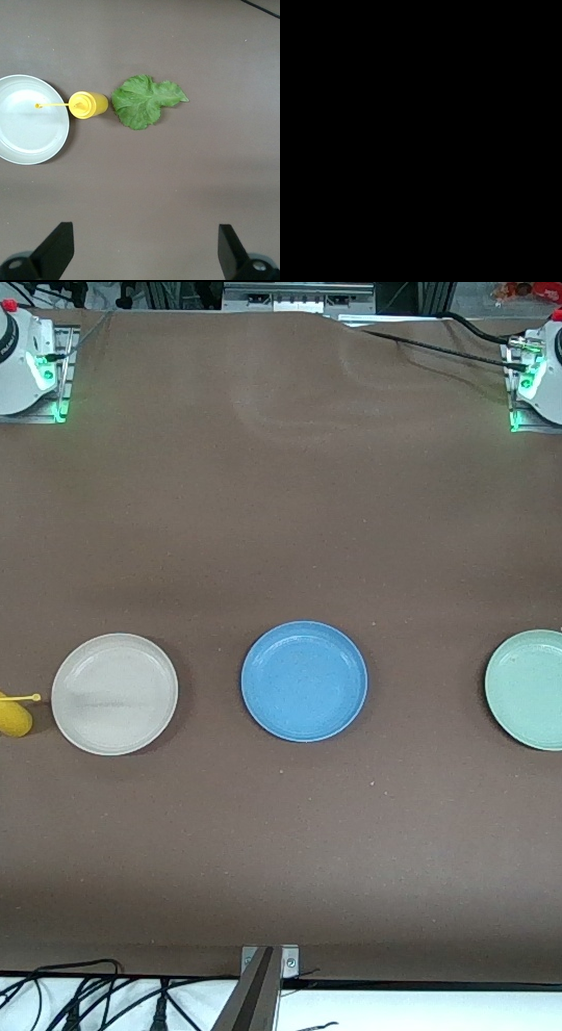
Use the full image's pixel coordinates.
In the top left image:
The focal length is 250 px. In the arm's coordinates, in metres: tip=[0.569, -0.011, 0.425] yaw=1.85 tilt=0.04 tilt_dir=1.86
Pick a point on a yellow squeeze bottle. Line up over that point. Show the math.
Yellow squeeze bottle: at (90, 105)
Where the gripper would land: (151, 144)
Gap right in the picture ~ -0.103 m
Gap up in the picture ~ 0.089 m
Picture right, in the arm's axes = (cos(yaw), sin(yaw)) = (cos(1.85), sin(1.85)) = (-0.276, 0.961)
Picture up, in the arm's axes = (-sin(yaw), cos(yaw)) = (-0.961, -0.276)
Move = gap right * picture right + gap up * picture up = -0.103 * (-0.276, 0.961) + 0.089 * (-0.961, -0.276) = (-0.057, -0.124) m
Goal = tip + move = (0.569, -0.011) + (-0.057, -0.124) = (0.512, -0.135) m
Length of the move = sqrt((-0.057)**2 + (-0.124)**2) = 0.136 m
Lined up already (within 0.02 m)? 0.136 >= 0.02, so no
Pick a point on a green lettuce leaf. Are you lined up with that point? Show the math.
Green lettuce leaf: at (145, 101)
Where the gripper would land: (151, 144)
Gap right in the picture ~ -0.011 m
Gap up in the picture ~ 0.099 m
Picture right, in the arm's axes = (cos(yaw), sin(yaw)) = (cos(1.85), sin(1.85)) = (-0.276, 0.961)
Picture up, in the arm's axes = (-sin(yaw), cos(yaw)) = (-0.961, -0.276)
Move = gap right * picture right + gap up * picture up = -0.011 * (-0.276, 0.961) + 0.099 * (-0.961, -0.276) = (-0.092, -0.038) m
Goal = tip + move = (0.569, -0.011) + (-0.092, -0.038) = (0.477, -0.049) m
Length of the move = sqrt((-0.092)**2 + (-0.038)**2) = 0.100 m
Lined up (within 0.02 m)? 0.100 >= 0.02, so no
